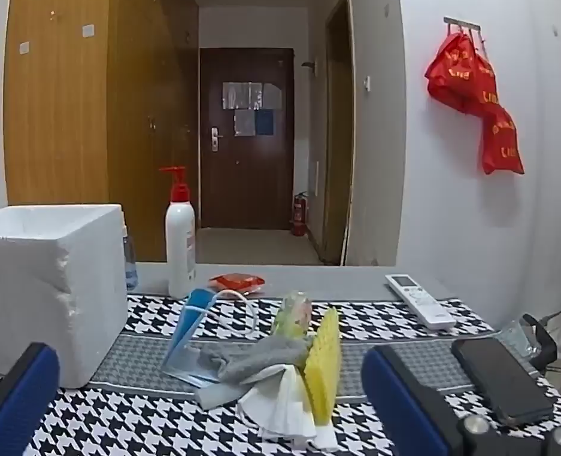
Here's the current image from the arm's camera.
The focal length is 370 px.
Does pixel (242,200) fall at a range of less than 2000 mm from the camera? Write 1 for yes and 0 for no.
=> 0
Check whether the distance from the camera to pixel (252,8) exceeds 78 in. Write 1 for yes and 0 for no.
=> 1
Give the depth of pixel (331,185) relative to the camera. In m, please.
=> about 2.985 m
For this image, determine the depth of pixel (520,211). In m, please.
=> about 1.508 m
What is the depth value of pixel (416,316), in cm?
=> about 52.3 cm
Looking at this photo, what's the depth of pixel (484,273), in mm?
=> about 1564 mm
